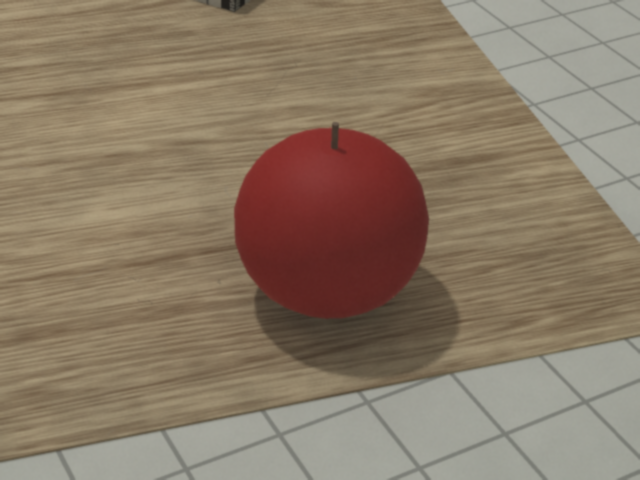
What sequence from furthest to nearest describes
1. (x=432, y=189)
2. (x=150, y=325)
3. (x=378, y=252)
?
(x=432, y=189) → (x=150, y=325) → (x=378, y=252)

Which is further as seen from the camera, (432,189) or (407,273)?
(432,189)

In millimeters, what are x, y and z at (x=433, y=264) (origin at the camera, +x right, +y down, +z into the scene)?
(46, 10, 518)

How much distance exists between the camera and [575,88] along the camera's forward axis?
24.99 inches

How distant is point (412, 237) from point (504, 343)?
5.8 centimetres

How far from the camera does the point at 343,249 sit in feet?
1.465

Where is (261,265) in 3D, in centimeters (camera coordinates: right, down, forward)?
(-2.1, 0.9, 46.0)

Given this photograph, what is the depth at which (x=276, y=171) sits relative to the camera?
45.8 centimetres

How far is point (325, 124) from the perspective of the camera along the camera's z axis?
0.599 metres

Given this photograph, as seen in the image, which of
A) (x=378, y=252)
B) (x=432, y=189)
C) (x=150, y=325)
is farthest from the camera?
(x=432, y=189)

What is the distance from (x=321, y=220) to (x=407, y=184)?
1.49 inches

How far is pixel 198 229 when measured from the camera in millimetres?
532

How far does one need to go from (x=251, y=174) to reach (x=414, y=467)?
121mm

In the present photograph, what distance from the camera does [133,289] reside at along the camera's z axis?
50.0cm

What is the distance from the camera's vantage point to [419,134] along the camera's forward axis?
23.42 inches

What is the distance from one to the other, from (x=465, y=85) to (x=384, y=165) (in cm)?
18.6

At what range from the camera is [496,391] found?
18.18 inches

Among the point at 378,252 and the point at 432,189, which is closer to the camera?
the point at 378,252

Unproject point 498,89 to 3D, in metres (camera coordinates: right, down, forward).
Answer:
(0.088, -0.074, 0.630)

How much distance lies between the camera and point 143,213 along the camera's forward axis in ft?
1.770

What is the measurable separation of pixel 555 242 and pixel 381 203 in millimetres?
112

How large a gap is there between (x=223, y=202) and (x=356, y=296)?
0.363 feet
